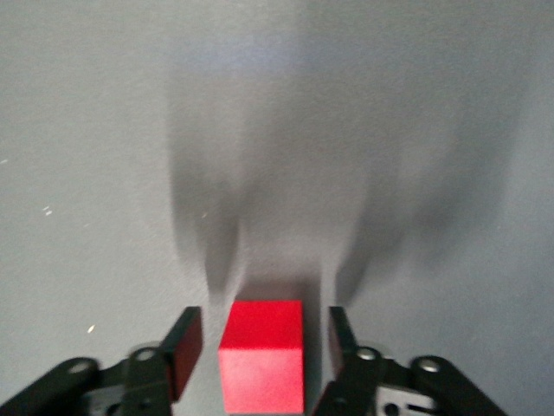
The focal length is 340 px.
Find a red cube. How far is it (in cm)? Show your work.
Location: (262, 346)
Opposite edges: (219, 357), (303, 357)
Size in pixels = 303 - 219 = 84 px
Physical size ≈ 3.4 cm
Distance from the camera = focal length * physical size / size in pixels = 340 * 3.4 / 84 = 13.8 cm
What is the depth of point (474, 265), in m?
0.15
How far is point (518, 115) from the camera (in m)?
0.13
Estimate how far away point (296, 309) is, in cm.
15.6
